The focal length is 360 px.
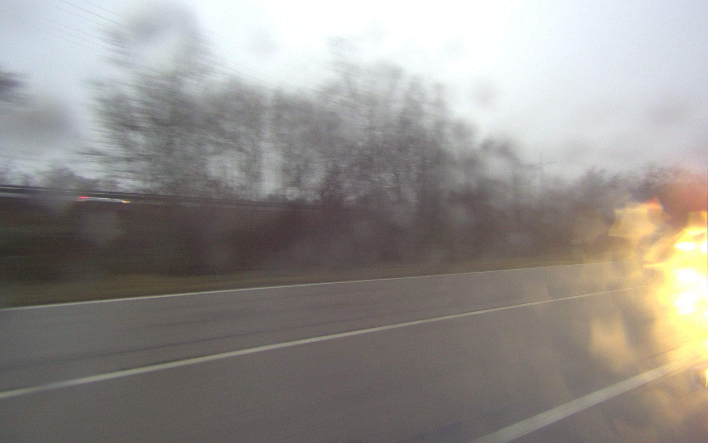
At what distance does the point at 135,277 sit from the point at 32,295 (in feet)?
11.8

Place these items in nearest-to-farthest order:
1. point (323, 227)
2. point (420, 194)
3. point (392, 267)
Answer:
point (392, 267), point (323, 227), point (420, 194)

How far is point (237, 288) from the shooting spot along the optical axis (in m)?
8.00

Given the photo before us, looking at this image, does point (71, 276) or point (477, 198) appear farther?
point (477, 198)

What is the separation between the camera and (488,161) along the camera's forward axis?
1533 inches

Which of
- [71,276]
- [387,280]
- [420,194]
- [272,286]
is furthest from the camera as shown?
[420,194]

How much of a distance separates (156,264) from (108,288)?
14.5 feet

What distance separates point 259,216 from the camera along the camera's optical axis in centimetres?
1474

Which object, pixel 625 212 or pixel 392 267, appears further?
pixel 625 212

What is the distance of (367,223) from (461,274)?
7137 millimetres

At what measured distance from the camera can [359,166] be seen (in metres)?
22.7

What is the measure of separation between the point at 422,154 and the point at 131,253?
67.5 ft

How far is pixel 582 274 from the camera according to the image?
37.8ft

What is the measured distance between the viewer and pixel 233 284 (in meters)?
8.37

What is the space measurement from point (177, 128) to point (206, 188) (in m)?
4.98

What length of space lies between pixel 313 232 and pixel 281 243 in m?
2.55

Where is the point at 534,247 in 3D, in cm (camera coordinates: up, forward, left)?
(-146, 2331, -1144)

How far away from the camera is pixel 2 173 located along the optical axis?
21.5m

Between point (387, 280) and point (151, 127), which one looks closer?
point (387, 280)

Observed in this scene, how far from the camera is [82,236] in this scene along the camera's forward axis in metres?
11.5

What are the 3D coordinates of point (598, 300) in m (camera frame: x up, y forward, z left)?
(-1.51, 7.47, -4.98)

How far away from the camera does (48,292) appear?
287 inches

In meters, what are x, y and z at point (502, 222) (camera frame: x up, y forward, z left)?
(0.09, 22.12, -8.86)
